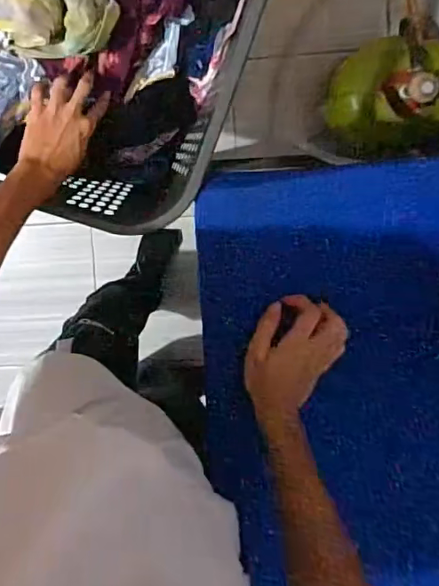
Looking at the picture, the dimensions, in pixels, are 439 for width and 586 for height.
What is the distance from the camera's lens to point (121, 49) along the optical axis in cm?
56.9

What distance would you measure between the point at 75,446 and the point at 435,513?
0.81 m

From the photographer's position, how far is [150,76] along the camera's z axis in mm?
625

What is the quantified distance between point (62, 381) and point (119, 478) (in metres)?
0.19

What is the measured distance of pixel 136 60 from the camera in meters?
0.60

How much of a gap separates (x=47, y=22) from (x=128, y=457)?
45.8 cm

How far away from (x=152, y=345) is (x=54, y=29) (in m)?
0.77

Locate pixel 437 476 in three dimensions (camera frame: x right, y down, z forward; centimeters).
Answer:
(34.7, 29.0, 101.4)

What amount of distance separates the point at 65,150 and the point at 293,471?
414 millimetres

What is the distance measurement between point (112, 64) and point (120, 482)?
1.547 ft

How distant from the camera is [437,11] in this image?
4.184ft

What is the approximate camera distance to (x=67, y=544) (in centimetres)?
28.4

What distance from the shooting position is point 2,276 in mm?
1166

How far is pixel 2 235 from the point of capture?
44.5cm

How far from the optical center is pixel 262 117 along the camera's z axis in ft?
4.27

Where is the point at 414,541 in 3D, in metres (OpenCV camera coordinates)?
(0.303, 0.397, 1.017)

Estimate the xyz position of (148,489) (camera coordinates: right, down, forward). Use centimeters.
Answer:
(-5.6, 13.3, 37.7)

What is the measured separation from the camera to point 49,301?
4.211ft

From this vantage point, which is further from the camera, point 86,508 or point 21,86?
point 21,86
